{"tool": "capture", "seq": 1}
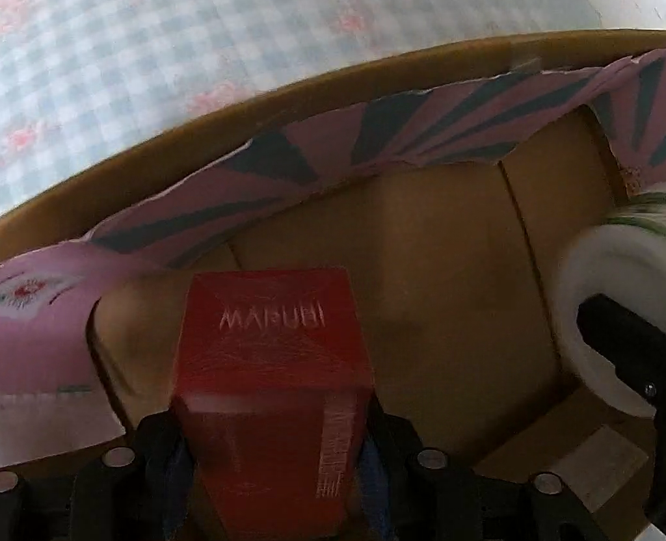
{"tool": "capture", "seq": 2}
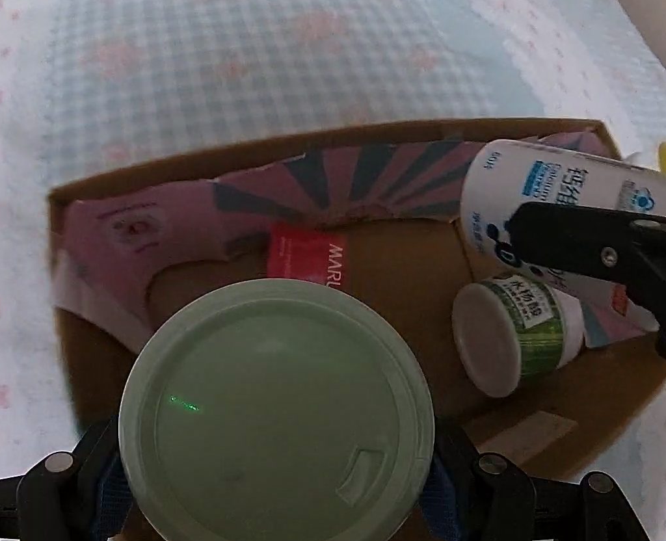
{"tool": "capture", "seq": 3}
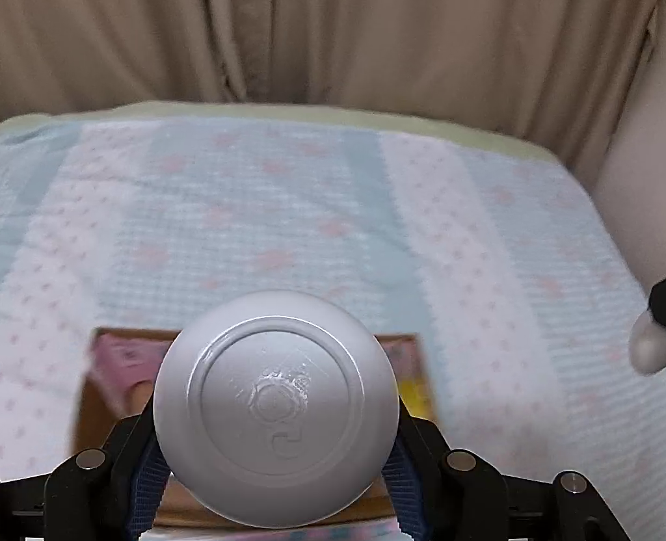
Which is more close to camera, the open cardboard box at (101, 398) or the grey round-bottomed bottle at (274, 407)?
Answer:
The grey round-bottomed bottle.
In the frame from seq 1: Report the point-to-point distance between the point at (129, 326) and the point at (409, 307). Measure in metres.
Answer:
About 0.119 m.
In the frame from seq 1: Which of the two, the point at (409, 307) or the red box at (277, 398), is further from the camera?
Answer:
The point at (409, 307).
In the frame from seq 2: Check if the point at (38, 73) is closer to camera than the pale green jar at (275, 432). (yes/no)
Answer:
No.
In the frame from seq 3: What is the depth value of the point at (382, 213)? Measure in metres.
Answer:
About 0.620 m.
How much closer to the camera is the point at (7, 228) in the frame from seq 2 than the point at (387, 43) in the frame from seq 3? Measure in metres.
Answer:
0.533 m.
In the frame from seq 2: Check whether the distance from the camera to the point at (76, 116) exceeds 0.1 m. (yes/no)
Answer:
Yes.
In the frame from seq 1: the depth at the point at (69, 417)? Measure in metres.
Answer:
About 0.108 m.
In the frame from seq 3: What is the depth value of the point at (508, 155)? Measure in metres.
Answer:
About 0.808 m.
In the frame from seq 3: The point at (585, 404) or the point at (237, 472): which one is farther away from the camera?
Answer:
The point at (585, 404).
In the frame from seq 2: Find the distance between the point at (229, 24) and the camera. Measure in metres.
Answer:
About 0.276 m.
